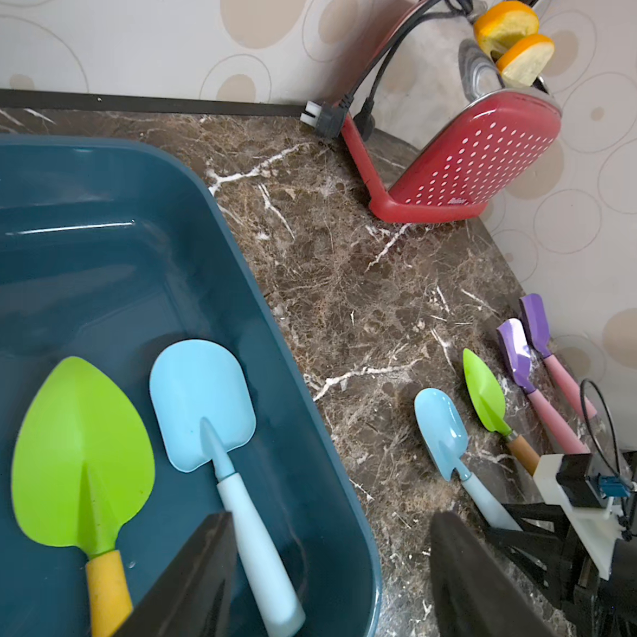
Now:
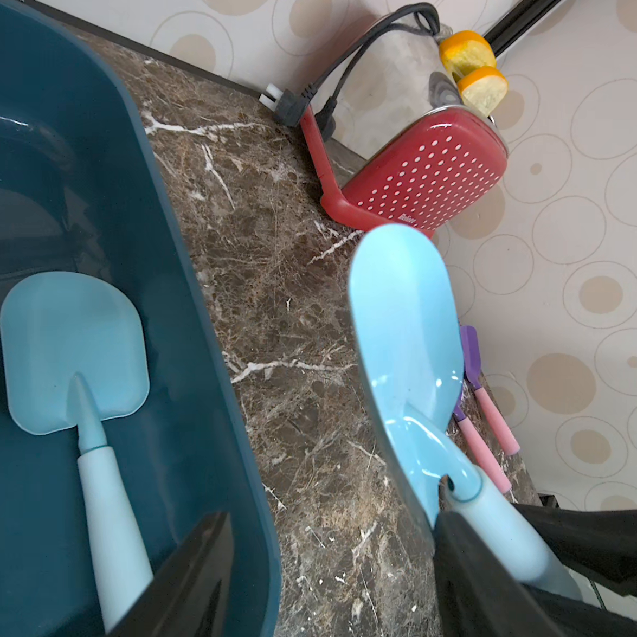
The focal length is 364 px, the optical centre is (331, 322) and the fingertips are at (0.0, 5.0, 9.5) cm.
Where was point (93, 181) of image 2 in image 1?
[186, 256]
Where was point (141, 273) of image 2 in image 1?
[235, 330]
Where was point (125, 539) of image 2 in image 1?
[260, 541]
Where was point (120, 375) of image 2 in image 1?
[233, 414]
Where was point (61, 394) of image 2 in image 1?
[196, 437]
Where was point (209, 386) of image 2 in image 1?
[299, 411]
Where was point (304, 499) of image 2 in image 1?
[388, 489]
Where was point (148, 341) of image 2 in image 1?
[249, 383]
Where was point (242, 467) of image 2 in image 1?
[334, 474]
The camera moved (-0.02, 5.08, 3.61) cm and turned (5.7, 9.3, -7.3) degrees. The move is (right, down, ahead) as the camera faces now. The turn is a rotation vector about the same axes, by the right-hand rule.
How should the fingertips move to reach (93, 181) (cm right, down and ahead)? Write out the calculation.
In image 1: (186, 256)
Lens distortion: small
Corrected for the turn = (186, 256) rotated by (-5.7, -9.3, 7.3) degrees = (124, 266)
Disparity in y = 266 - 181 = 85 px
Pixels from centre = 266 - 322 = -56 px
Depth = (focal length · move down - pixels from centre · move ahead) / disparity = (364 · 5.08 - (-56) · 3.61) / 85 = (1849.12 - (-202.16)) / 85 = 2051.28 / 85 = 24.1 cm
Right of the camera ≈ -15.7 cm
Down from the camera ≈ -8.7 cm
From the fingertips = (right, down, depth) - fingertips = (-15.7, -8.7, 24.1) - (0.0, 5.0, 9.5) = (-15.7, -13.7, 14.6) cm
Would closing now pinch that exact spot? no
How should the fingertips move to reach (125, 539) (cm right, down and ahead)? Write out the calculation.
In image 1: (260, 541)
Lens distortion: small, but non-square pixels can throw off triangulation
Depth by eye ≈ 18.5 cm
Right of the camera ≈ -10.4 cm
Down from the camera ≈ 10.3 cm
From the fingertips = (right, down, depth) - fingertips = (-10.4, 10.3, 18.5) - (0.0, 5.0, 9.5) = (-10.4, 5.3, 9.0) cm
Would closing now pinch that exact spot? no
